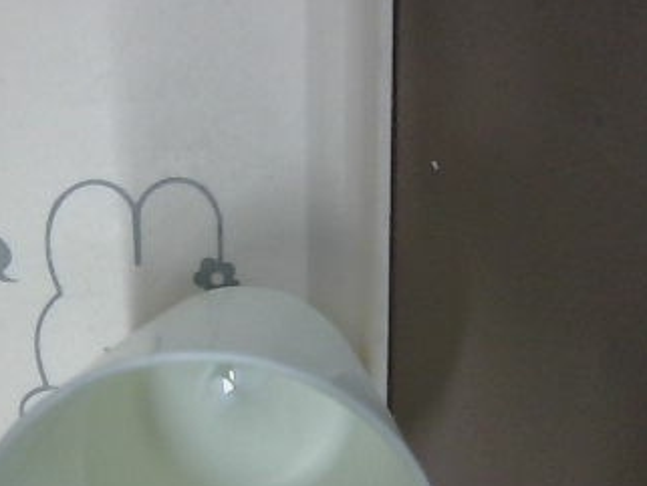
Input: What's the camera depth reading for the surface at x=277, y=117? Answer in a sentence.
Output: The camera's distance to the surface at x=277, y=117 comes out to 202 millimetres.
Input: Give the depth of the surface at x=232, y=105 relative to the camera. Answer in a sentence.
Output: As far as I can tell, the surface at x=232, y=105 is 202 millimetres from the camera.
Input: From this vantage point, how far off is the surface at x=363, y=234? Answer in a sentence.
Output: The depth of the surface at x=363, y=234 is 207 millimetres.
